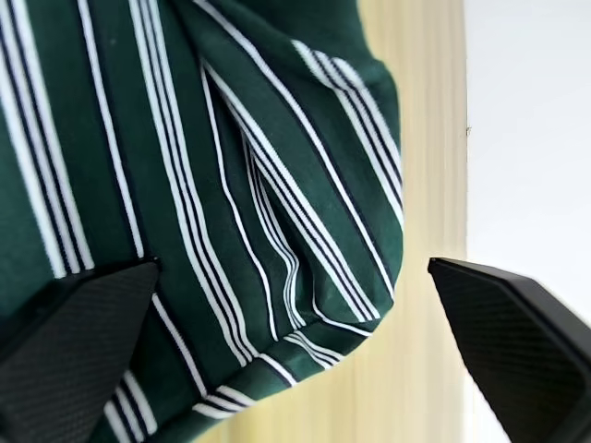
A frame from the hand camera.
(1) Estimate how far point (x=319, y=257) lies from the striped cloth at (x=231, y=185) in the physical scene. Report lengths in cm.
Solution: My estimate is 6.1 centimetres.
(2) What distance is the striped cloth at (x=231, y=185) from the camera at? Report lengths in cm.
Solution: It's about 11.3 centimetres away.
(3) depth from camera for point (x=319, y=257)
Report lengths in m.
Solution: 0.147 metres or so.
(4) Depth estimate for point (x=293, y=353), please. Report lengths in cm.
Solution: Its depth is about 13.6 centimetres.
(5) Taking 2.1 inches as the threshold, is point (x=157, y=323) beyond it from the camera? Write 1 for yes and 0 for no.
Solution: 1
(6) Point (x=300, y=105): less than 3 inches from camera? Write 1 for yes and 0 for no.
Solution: 0
